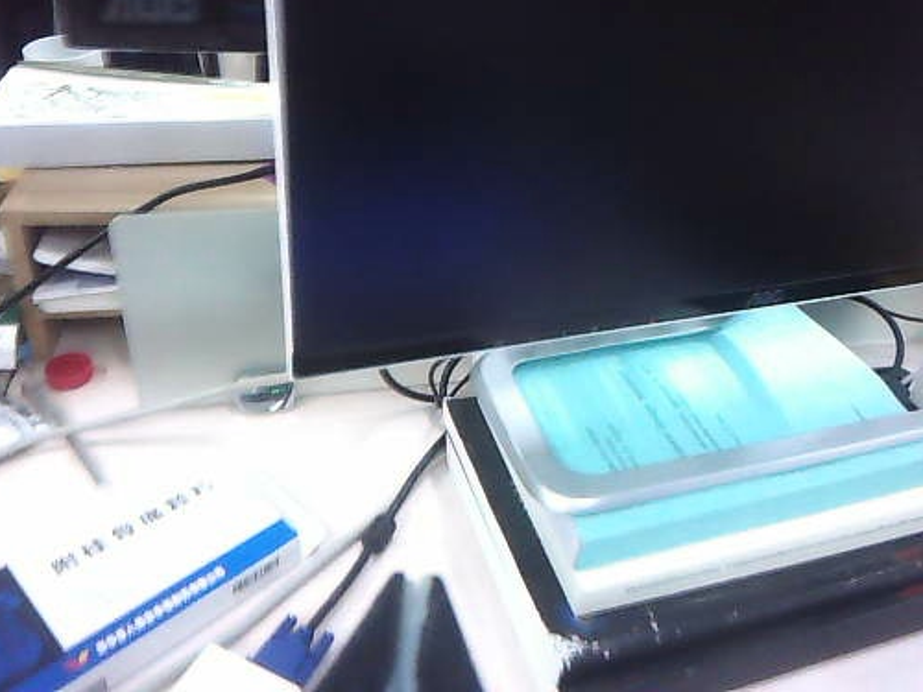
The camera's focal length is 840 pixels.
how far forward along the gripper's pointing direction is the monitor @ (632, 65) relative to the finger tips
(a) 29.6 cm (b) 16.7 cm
a
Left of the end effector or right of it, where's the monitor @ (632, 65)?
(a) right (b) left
a
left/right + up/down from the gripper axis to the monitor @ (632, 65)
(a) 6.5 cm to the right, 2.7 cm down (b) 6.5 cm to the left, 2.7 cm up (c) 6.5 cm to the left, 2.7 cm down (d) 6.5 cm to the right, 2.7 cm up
a
